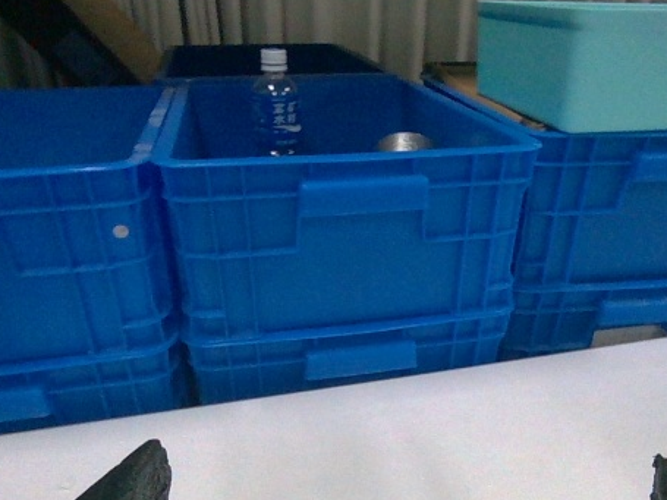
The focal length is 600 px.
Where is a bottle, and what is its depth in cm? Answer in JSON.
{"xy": [277, 128], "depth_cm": 74.8}
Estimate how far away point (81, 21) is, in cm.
112.0
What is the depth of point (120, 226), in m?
0.447
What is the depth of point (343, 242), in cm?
50.0
